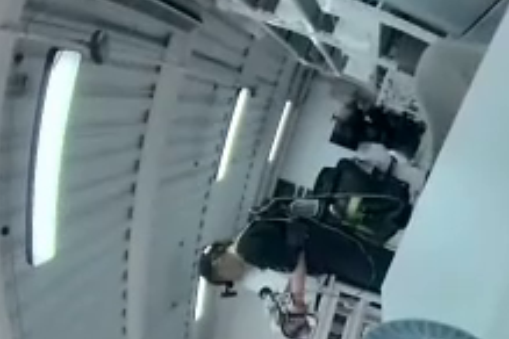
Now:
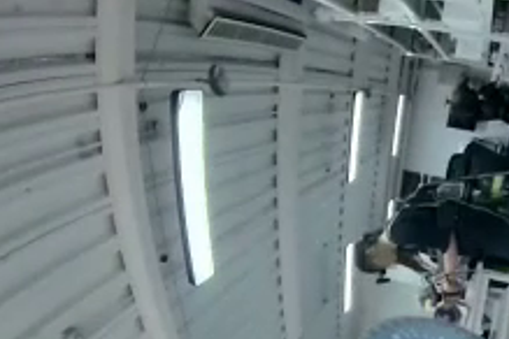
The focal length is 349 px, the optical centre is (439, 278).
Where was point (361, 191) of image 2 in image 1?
[229, 192]
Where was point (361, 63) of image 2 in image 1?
[253, 61]
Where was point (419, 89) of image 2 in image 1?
[308, 99]
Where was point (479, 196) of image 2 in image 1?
[335, 215]
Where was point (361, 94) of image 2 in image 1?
[246, 91]
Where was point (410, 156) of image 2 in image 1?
[286, 165]
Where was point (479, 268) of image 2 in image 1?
[330, 289]
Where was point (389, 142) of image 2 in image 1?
[267, 147]
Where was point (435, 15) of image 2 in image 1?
[330, 28]
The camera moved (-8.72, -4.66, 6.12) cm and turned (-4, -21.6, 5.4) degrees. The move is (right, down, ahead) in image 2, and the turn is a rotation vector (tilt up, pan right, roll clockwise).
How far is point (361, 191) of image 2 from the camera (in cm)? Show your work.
Match in image 1: (229, 192)
Lens distortion: too large to triangulate
Estimated depth ≈ 530.1 cm
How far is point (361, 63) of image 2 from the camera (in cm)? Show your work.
Match in image 1: (253, 61)
Lens distortion: too large to triangulate
Estimated depth ≈ 448.6 cm
